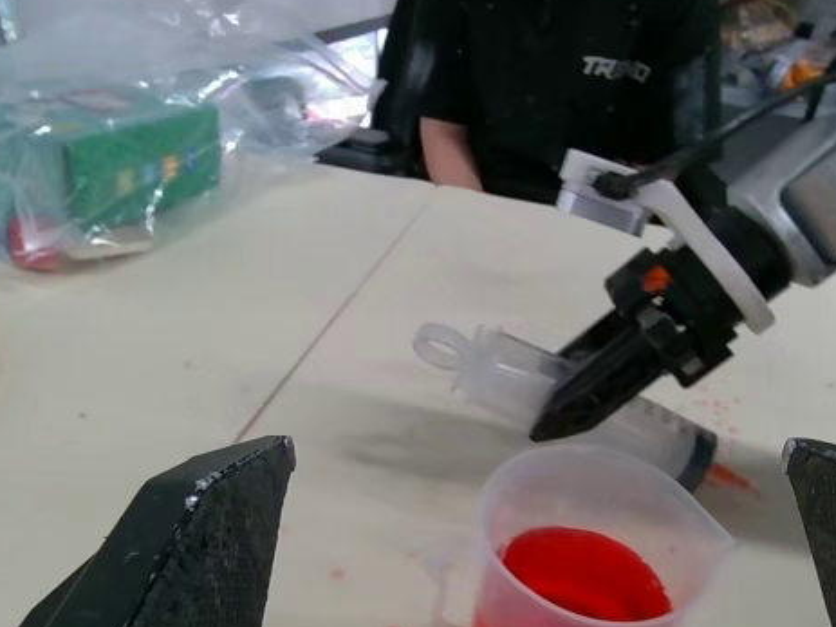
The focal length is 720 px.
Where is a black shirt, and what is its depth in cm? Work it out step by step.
Location: (553, 64)
Edges: (428, 87), (674, 87)
Apparent size = 674 - 428 = 246 px
True size: about 34.8 cm
Depth = focal length * true size / apparent size = 720 * 34.8 / 246 = 101.9 cm
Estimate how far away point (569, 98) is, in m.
0.97
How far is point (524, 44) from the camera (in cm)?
95.6
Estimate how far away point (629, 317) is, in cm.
31.6
